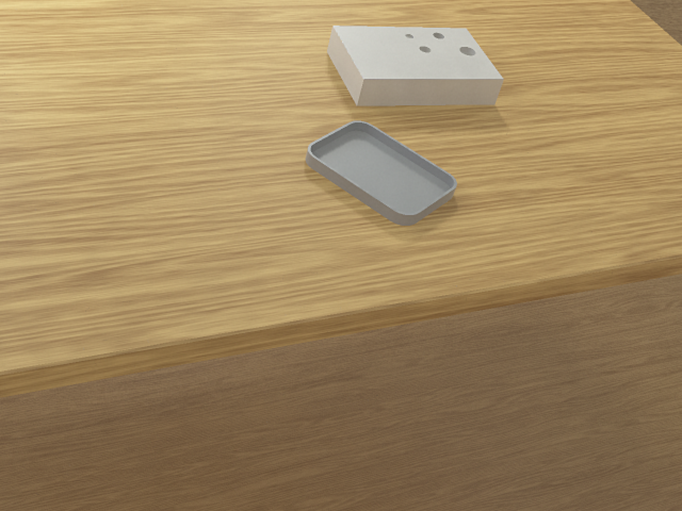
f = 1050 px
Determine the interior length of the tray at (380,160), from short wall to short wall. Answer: 13.3 centimeters.
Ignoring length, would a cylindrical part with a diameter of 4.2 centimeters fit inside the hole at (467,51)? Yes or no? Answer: No.
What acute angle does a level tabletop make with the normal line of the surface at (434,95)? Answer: 0°.
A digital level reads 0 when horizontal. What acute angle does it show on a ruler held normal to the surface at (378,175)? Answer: 90°.
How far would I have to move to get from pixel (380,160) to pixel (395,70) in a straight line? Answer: 13.4 centimeters.
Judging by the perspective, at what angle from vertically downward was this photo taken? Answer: 50°.
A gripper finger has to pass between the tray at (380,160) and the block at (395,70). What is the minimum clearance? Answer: 4.9 centimeters.
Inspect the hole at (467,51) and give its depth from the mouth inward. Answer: 0.7 centimeters.
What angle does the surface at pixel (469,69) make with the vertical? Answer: 90°.
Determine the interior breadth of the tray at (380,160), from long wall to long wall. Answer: 9.3 centimeters.
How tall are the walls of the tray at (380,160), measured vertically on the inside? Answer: 1.1 centimeters.
